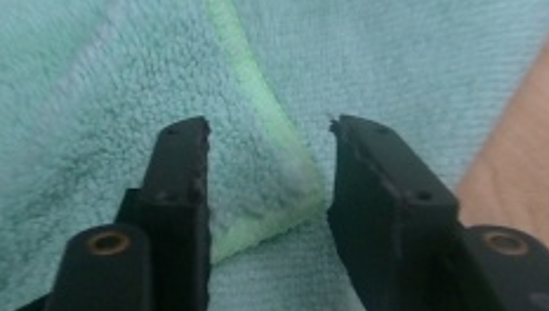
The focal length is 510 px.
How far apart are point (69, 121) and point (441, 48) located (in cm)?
10.3

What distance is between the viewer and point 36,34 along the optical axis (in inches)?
5.53

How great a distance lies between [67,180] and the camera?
106 millimetres

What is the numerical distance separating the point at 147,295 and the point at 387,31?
0.114 meters

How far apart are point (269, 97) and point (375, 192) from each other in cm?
4.5

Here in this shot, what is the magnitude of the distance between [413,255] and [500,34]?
102 millimetres

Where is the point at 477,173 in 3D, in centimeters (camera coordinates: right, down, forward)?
(5.2, 0.4, 13.7)

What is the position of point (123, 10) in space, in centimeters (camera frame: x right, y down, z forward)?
(-3.9, -3.8, 12.8)

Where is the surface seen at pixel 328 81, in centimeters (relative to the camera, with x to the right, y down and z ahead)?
(1.5, -2.1, 14.2)

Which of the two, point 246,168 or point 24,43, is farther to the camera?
point 24,43

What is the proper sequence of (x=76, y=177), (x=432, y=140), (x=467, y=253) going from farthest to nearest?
(x=432, y=140) > (x=76, y=177) > (x=467, y=253)

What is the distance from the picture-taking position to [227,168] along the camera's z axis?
0.110 meters

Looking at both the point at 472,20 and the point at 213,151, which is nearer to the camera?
the point at 213,151

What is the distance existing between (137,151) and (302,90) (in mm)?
46

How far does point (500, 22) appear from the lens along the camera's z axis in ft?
0.504

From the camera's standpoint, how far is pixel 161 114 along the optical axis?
11.6cm

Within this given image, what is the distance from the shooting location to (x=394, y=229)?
0.075m

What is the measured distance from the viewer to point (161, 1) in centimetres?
12.8

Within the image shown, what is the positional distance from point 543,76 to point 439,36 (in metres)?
0.030

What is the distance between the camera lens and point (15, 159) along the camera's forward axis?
10.9cm

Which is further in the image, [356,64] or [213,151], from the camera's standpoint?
[356,64]

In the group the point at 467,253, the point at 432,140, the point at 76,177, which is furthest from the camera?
the point at 432,140

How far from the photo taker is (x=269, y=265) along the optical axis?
0.103 metres
